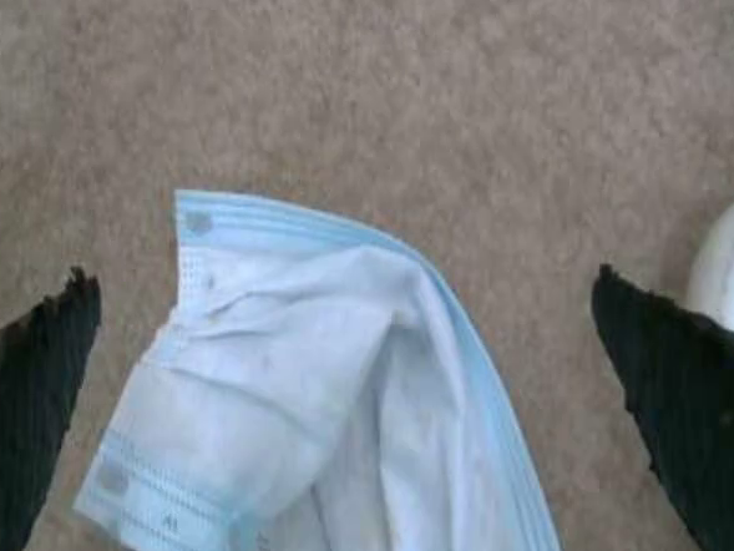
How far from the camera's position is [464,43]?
234mm

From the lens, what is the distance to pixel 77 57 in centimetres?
21.7

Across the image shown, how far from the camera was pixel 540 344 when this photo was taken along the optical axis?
0.196 meters

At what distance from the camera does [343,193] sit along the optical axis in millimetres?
207

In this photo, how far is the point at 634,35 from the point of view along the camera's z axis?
0.242 metres

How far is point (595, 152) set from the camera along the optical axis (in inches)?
8.76

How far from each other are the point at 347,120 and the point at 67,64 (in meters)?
0.104

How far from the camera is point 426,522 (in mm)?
161

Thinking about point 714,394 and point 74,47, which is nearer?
point 714,394

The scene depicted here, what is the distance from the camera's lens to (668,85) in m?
0.235

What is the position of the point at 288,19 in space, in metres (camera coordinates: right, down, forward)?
(-0.030, -0.072, 0.230)

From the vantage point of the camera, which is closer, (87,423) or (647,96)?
(87,423)

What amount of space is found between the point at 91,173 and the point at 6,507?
0.139 meters

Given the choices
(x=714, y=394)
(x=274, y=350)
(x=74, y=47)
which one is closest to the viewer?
(x=714, y=394)

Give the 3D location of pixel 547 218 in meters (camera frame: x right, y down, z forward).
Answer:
(0.059, -0.014, 0.212)

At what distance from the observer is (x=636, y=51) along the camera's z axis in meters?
0.239

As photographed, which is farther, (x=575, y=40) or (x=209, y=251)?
(x=575, y=40)

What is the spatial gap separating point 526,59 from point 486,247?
0.205ft

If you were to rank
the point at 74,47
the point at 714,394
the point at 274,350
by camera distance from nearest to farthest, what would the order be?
the point at 714,394, the point at 274,350, the point at 74,47

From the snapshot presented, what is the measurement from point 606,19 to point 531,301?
0.318ft

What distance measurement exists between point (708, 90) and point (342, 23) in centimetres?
13.4

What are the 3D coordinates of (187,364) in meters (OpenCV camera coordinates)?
(-0.051, 0.019, 0.168)

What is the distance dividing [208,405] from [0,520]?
0.087m
